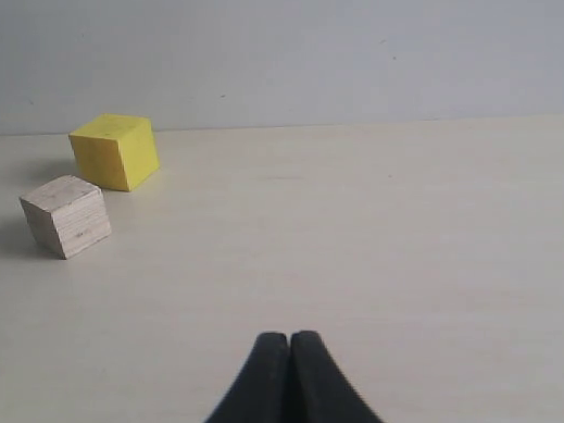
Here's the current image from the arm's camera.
[request] If the gripper were to line up with the large pale wood cube at (64, 211), would it shift left or right?
[reply] left
[request] Report the distance the large pale wood cube at (64, 211) lies ahead of the fingertips along the gripper's heading.
[reply] around 33.2 centimetres
